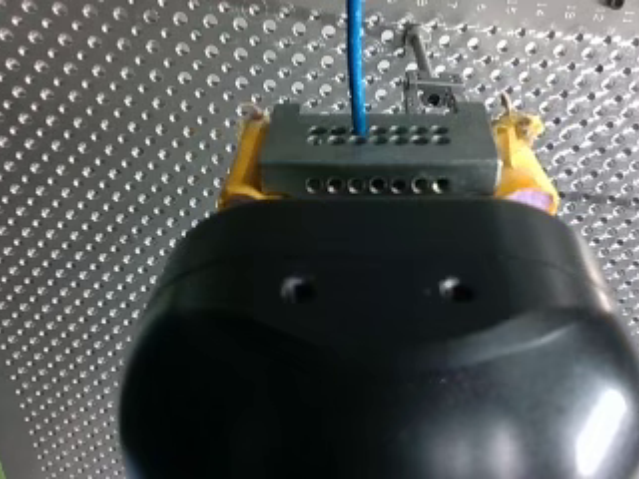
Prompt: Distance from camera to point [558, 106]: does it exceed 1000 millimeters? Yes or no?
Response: no

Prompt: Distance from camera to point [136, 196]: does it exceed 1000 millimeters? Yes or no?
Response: no

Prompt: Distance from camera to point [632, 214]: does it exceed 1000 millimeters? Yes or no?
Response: no

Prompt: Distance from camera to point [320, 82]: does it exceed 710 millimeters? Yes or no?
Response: no

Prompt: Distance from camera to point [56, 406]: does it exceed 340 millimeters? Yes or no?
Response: yes

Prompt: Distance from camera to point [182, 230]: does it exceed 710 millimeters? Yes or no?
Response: no

